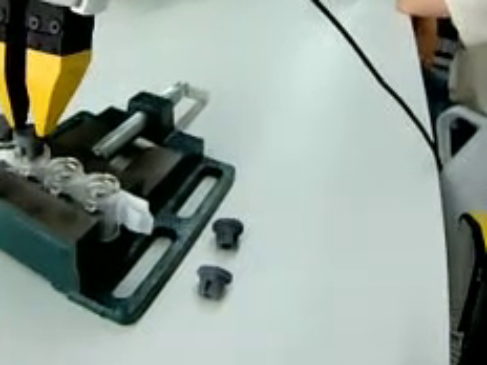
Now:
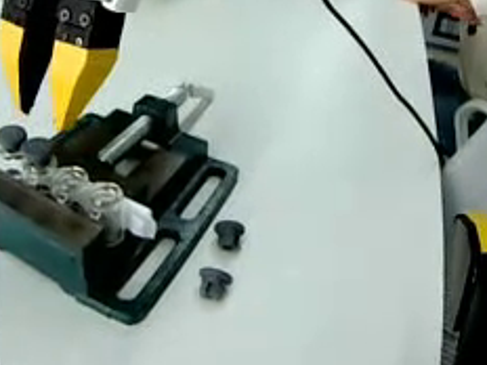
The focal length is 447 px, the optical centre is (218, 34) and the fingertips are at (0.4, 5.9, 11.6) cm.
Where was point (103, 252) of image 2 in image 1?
[98, 247]
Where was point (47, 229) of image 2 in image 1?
[38, 220]
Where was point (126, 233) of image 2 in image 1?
[122, 228]
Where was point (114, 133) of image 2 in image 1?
[108, 129]
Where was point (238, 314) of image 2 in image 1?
[237, 313]
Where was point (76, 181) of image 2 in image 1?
[70, 172]
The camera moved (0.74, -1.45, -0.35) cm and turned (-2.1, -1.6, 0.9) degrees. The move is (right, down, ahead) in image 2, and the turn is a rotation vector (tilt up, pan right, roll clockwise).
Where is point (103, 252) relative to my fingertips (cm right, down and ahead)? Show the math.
Match in image 1: (98, 247)
Lens distortion: too large to triangulate
Depth ≈ 20.4 cm
Right of the camera ≈ -5.9 cm
Down from the camera ≈ 11.2 cm
Offset = (right, down, depth) - fingertips = (-5.9, 11.2, 20.4) - (0.4, 5.9, 11.6) = (-6.3, 5.3, 8.8) cm
Is that point where the fingertips would close? no
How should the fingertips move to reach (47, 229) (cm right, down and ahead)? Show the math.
Match in image 1: (38, 220)
Lens distortion: too large to triangulate
Depth ≈ 19.5 cm
Right of the camera ≈ -8.5 cm
Down from the camera ≈ 9.7 cm
Offset = (right, down, depth) - fingertips = (-8.5, 9.7, 19.5) - (0.4, 5.9, 11.6) = (-8.9, 3.8, 7.9) cm
Is that point where the fingertips would close? no
